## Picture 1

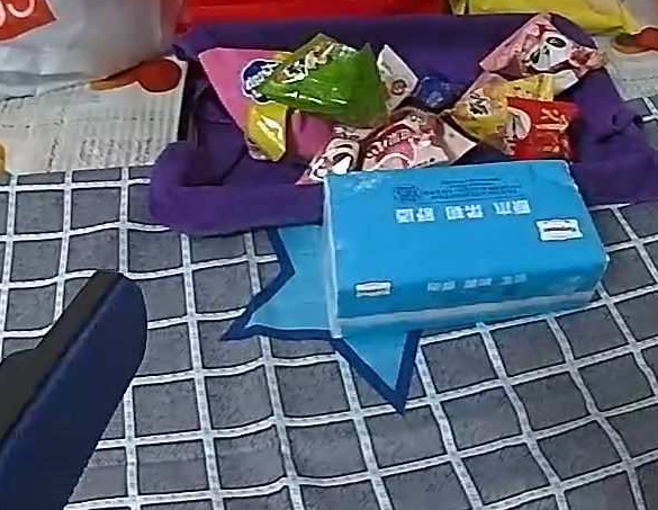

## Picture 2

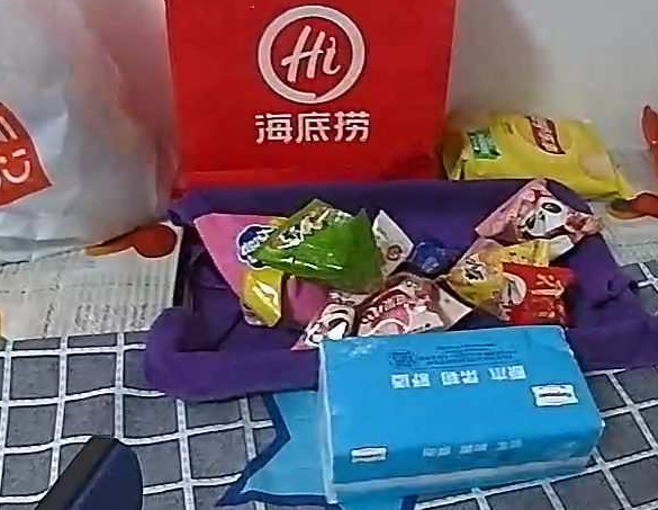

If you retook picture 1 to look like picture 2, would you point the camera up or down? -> Up
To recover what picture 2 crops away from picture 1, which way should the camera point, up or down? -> Down
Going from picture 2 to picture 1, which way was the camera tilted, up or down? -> Down
